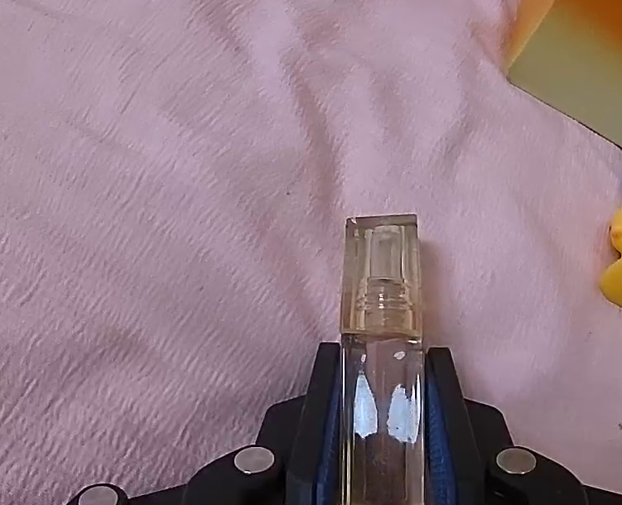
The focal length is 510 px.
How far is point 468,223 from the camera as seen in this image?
0.134m

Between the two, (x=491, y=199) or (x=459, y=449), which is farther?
(x=491, y=199)

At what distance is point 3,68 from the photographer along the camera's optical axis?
0.404ft

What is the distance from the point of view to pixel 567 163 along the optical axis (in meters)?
0.153

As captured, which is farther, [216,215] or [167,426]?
[216,215]

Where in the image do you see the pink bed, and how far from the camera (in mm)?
(51, 94), 123 mm

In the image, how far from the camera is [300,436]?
0.084 m

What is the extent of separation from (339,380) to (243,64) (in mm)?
92

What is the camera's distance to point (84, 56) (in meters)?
0.130

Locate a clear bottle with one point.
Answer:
(381, 343)

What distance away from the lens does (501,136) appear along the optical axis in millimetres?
150

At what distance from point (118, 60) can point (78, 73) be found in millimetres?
12

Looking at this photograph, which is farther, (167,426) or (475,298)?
(475,298)

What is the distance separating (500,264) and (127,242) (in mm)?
95

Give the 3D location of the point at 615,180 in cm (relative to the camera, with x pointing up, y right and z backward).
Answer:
(2.5, 10.7, -15.6)

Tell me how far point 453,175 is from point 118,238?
91mm

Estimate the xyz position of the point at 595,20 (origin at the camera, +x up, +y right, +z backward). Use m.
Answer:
(0.073, 0.087, -0.128)

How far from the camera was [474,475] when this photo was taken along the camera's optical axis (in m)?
0.072

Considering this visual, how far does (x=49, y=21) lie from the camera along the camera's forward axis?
0.133 metres
